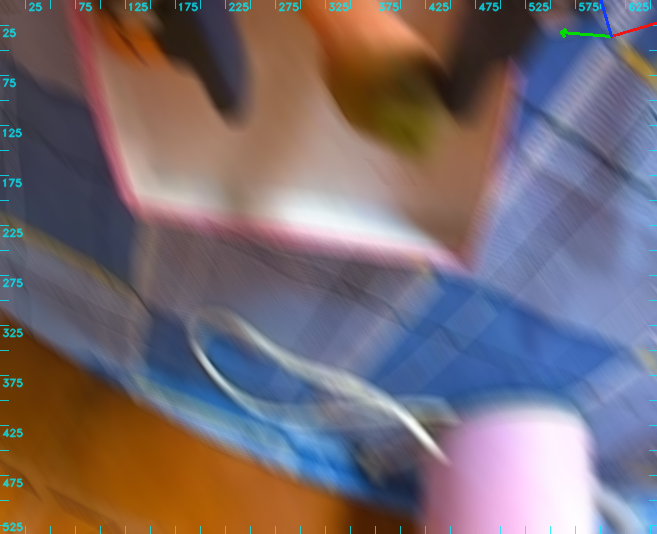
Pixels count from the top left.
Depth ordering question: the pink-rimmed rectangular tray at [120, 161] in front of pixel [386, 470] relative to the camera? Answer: Yes.
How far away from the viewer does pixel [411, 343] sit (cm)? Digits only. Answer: 32.2
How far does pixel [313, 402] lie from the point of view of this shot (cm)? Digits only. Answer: 41.4
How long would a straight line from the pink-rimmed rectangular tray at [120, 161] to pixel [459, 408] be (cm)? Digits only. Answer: 30.8
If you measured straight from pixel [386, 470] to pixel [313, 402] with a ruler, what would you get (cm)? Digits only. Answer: 12.9
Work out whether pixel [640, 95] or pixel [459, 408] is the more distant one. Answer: pixel [459, 408]
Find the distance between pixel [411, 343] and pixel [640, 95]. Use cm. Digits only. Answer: 21.4
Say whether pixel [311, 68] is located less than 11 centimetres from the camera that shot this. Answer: No.
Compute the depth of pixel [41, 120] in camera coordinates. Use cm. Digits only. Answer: 26.8
